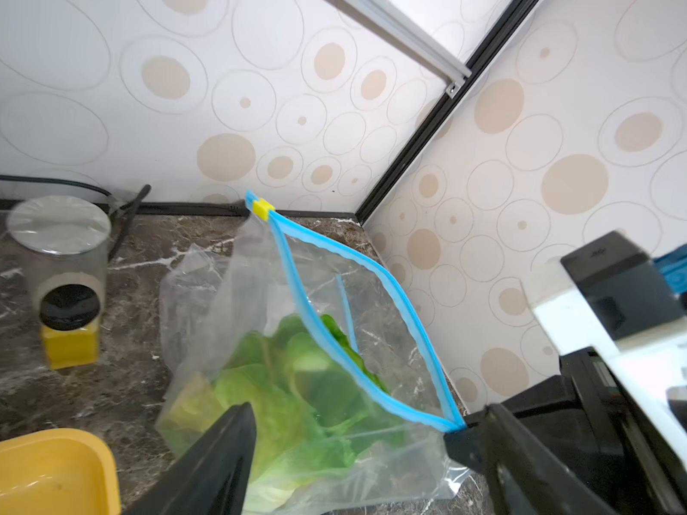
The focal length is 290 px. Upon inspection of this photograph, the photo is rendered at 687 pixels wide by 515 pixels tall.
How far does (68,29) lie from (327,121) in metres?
0.374

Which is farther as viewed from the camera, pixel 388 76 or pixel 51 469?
pixel 388 76

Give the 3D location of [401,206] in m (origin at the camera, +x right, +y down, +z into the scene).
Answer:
(0.169, -0.138, 0.823)

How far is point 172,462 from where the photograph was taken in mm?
355

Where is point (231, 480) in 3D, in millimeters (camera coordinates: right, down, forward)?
(-33, 61, 87)

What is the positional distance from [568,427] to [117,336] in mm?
488

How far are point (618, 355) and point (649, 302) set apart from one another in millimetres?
23

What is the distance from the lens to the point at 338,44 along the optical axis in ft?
1.585

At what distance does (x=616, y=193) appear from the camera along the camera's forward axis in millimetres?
475

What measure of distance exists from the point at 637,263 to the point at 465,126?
2.202 feet

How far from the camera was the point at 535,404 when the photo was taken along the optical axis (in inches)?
6.30

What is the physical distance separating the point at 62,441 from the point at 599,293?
41.3cm

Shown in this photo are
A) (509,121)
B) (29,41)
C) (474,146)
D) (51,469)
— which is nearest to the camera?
(51,469)

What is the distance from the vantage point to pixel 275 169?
638 mm

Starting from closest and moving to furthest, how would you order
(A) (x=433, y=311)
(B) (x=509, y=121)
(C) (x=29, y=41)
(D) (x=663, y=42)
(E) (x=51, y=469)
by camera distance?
1. (E) (x=51, y=469)
2. (C) (x=29, y=41)
3. (D) (x=663, y=42)
4. (B) (x=509, y=121)
5. (A) (x=433, y=311)

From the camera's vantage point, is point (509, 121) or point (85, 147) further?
point (509, 121)

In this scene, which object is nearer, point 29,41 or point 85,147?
point 29,41

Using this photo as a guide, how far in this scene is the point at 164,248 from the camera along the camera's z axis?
0.505 m

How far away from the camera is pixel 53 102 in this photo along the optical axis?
0.393m

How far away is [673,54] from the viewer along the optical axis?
412mm

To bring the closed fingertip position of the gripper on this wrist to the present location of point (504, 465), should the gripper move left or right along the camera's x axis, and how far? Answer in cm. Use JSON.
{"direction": "right", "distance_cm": 3.9}

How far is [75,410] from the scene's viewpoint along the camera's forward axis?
34.2 cm

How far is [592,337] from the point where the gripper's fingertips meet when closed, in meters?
0.097

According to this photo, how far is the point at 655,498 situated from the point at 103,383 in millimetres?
490

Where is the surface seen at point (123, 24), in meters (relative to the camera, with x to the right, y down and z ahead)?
(-0.261, -0.260, 0.362)

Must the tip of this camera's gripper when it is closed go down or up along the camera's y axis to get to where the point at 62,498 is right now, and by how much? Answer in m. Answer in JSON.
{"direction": "down", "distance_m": 0.167}

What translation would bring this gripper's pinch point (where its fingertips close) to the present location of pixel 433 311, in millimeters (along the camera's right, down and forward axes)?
(238, 87, 671)
